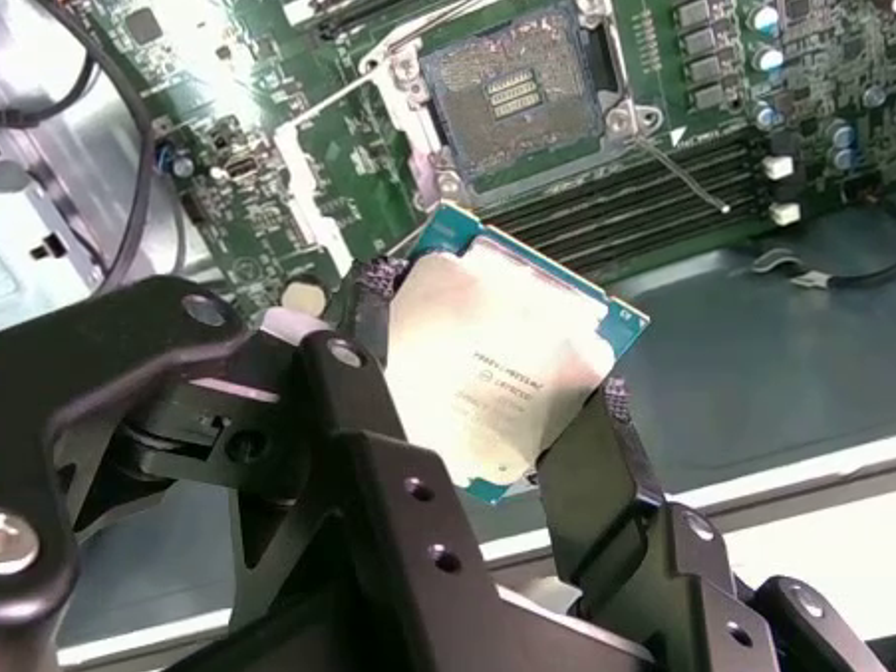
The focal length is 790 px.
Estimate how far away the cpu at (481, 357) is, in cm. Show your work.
Actual span ≈ 4.2 cm
Edge pixels: (390, 303), (576, 414)
Span in pixels = sqrt((576 - 390)^2 + (414 - 303)^2) = 217 px
Distance from the camera = focal length * actual span / span in pixels = 790 * 4.2 / 217 = 15.3 cm
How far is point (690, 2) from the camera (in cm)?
27.8
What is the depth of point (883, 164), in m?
0.311
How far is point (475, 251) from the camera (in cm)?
14.3
